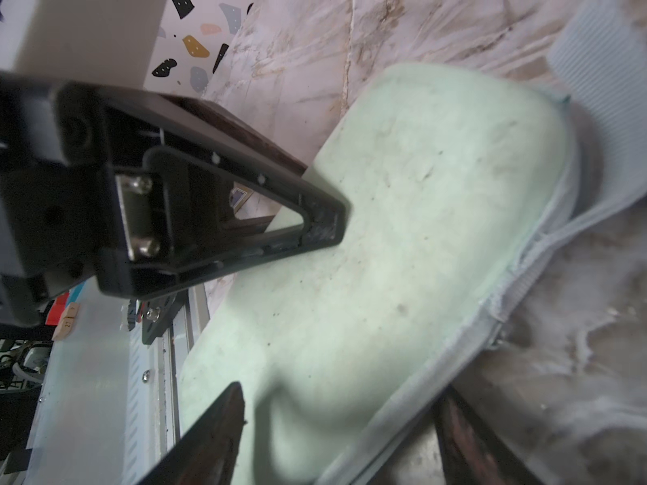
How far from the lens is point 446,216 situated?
0.251ft

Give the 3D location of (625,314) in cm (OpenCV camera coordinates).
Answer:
(8.3, 1.9, 7.0)

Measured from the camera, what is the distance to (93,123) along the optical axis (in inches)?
3.02

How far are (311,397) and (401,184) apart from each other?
0.07 metres

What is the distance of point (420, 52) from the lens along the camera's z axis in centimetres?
15.0

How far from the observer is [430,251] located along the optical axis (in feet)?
0.26

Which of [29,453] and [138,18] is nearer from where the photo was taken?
[138,18]

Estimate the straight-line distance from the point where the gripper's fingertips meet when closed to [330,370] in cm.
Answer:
1.1

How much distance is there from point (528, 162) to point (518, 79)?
74mm

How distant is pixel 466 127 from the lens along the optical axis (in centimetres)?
7.1

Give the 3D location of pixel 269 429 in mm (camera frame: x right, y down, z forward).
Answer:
(-20, 64, 103)

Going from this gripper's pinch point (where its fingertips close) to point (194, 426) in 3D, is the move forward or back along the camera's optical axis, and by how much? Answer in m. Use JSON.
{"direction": "back", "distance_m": 0.020}

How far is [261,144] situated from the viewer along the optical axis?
11.6cm

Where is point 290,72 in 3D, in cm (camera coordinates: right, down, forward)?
(-3.0, -14.7, 25.4)

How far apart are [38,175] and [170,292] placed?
0.05 m

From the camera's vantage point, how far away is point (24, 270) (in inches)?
3.05

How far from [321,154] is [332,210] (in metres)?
0.03

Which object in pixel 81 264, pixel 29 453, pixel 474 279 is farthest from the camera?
pixel 29 453

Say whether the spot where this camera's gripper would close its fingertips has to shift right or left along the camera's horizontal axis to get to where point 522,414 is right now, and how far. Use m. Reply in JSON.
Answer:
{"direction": "right", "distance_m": 0.054}

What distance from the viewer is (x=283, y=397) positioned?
4.01 inches

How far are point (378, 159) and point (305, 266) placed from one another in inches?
1.87

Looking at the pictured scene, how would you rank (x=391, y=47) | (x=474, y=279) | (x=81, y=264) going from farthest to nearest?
(x=391, y=47)
(x=81, y=264)
(x=474, y=279)

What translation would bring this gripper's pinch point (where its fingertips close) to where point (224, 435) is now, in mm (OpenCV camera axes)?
(-35, 2, -14)

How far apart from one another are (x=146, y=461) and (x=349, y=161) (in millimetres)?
260

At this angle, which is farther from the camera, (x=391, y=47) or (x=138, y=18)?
(x=391, y=47)

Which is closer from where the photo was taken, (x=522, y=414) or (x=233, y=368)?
(x=522, y=414)

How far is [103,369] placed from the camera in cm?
35.8
